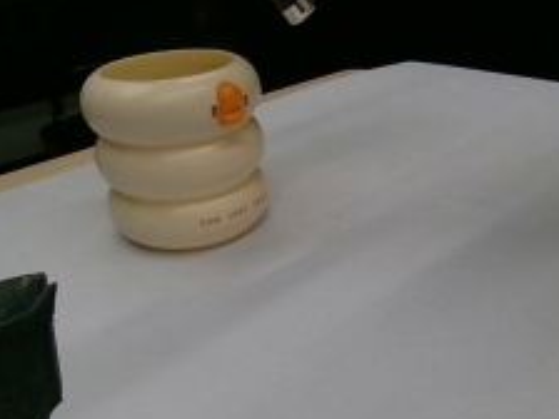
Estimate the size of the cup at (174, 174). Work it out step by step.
Physical size ~ 12.3 cm
Edges: (168, 49), (178, 249)
Size in the image = sqrt((178 - 168)**2 + (249 - 49)**2) = 200 px
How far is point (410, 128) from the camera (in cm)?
49.1
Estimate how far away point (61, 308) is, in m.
0.29
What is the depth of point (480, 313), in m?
0.27
